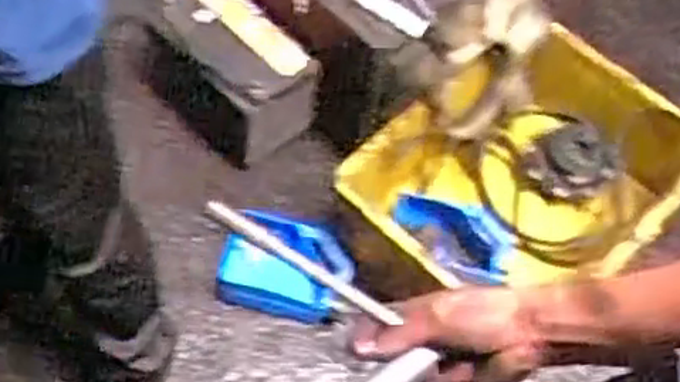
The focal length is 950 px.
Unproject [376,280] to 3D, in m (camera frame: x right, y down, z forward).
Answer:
(0.063, 0.154, 1.643)

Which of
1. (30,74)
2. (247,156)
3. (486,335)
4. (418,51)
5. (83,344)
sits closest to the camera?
(486,335)

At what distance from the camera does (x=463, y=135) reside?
5.910 feet

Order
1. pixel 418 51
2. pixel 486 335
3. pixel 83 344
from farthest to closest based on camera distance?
pixel 418 51, pixel 83 344, pixel 486 335

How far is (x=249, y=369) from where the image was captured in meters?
1.577

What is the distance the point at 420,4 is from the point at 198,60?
1.346 feet

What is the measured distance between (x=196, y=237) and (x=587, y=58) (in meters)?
0.817

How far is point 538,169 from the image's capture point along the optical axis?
1.837m

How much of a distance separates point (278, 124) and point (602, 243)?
2.124 ft

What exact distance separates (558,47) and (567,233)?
0.353m

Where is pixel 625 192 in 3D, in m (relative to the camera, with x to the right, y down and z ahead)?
(0.536, 0.002, 1.809)

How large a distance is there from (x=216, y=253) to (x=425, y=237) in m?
0.373

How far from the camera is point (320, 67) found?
1.736 m

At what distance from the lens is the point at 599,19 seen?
82.38 inches

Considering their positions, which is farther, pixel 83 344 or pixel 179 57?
pixel 179 57

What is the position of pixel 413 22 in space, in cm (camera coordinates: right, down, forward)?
(12.6, -28.8, 162.1)

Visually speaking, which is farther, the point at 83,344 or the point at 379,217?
the point at 379,217

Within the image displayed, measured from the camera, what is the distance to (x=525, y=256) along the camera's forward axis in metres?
1.752

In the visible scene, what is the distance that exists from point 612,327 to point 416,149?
1.106 meters

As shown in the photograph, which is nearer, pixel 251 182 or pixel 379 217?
pixel 379 217

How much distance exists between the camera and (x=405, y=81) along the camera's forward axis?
1660 millimetres

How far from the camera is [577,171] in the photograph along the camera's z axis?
1.827 meters

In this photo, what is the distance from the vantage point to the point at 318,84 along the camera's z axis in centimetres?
175.4
